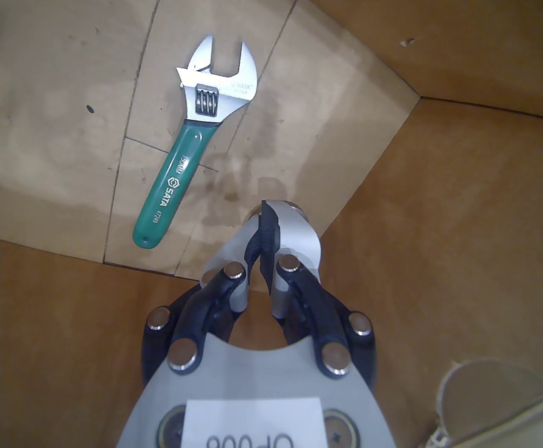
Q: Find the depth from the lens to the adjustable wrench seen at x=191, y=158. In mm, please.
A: ~133 mm
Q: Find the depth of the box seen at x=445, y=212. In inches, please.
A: ~4.3 in
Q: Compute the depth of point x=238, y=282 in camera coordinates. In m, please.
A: ~0.085 m
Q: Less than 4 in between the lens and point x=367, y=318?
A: Yes
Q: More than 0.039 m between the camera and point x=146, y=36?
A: Yes
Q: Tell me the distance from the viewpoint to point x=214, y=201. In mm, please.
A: ~157 mm
